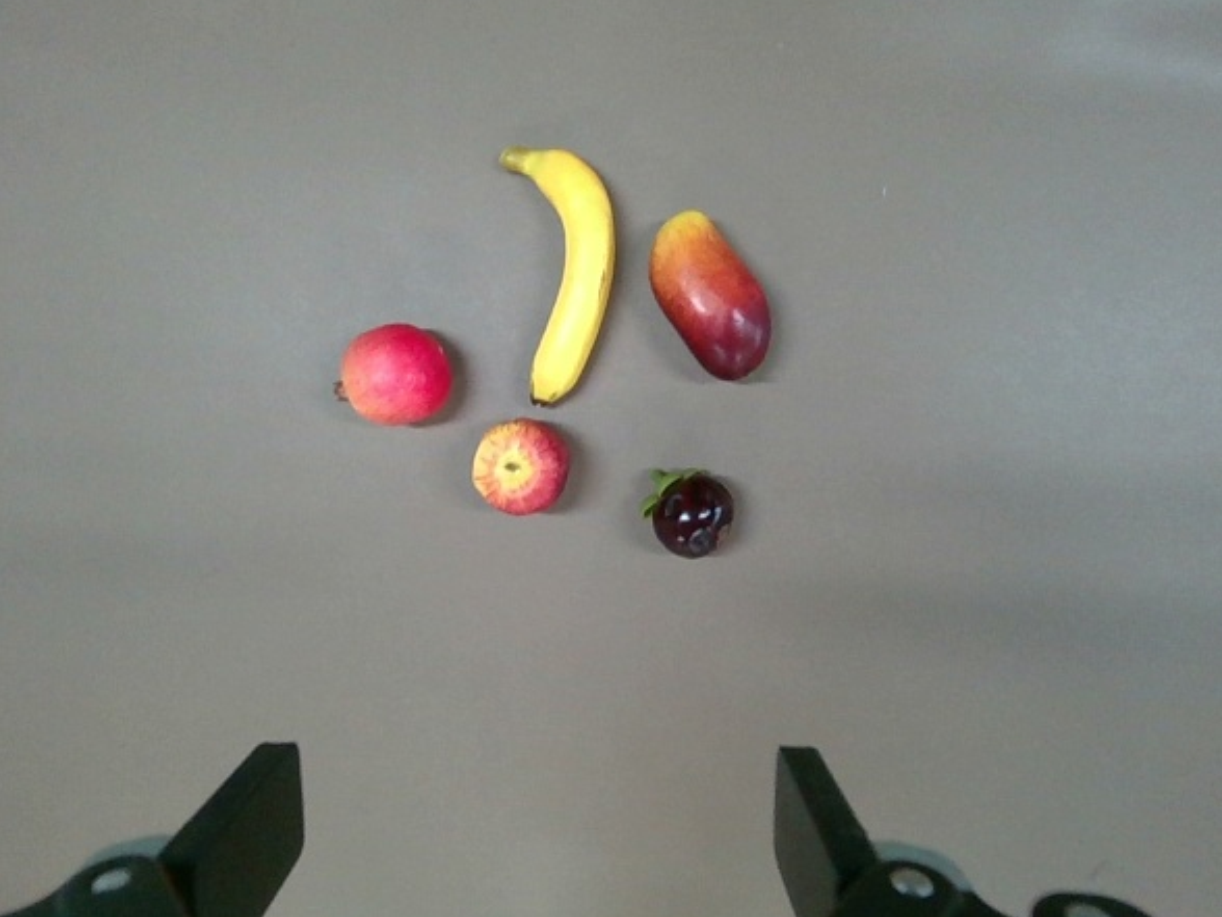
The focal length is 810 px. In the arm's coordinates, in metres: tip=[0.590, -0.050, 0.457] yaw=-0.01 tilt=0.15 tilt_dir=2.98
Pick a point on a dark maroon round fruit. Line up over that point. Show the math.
Dark maroon round fruit: at (691, 506)
Where the gripper would land: (660, 530)
Gap right in the image ≈ 0.022 m
Gap up in the image ≈ 0.017 m
Image right, in the arm's axes = (cos(yaw), sin(yaw)) = (cos(-0.01), sin(-0.01)) = (1.000, -0.010)
Image up, in the arm's axes = (-sin(yaw), cos(yaw)) = (0.010, 1.000)
Move = gap right × image right + gap up × image up = 0.022 × (1.000, -0.010) + 0.017 × (0.010, 1.000) = (0.022, 0.017) m
Goal = tip + move = (0.590, -0.050) + (0.022, 0.017) = (0.612, -0.033) m
Length of the move = √(0.022² + 0.017²) = 0.028 m
Lined up to begin with (within 0.02 m)? 0.028 ≥ 0.02, so no
